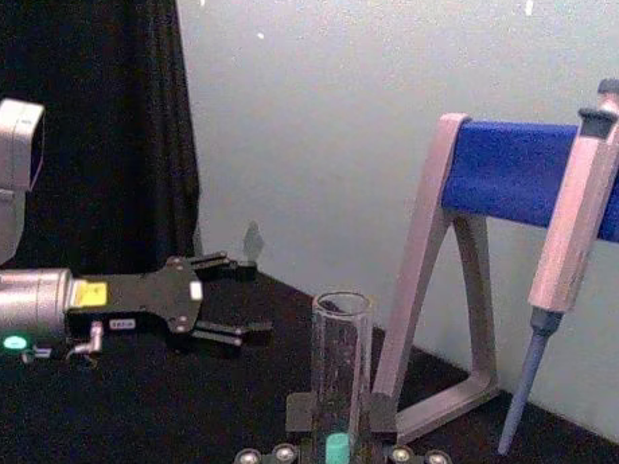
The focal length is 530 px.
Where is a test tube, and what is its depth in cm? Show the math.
Pixel: (351, 320)
Edge pixels: (317, 403), (367, 404)
Size in the image = √((367 - 317)² + (404 - 403)²) = 50 px
Actual size ≈ 1.3 cm
Distance = focal length · actual size / size in the image = 530 · 1.3 / 50 = 13.8 cm
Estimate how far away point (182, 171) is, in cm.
99.0
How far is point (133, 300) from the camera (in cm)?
39.5
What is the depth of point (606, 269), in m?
0.434
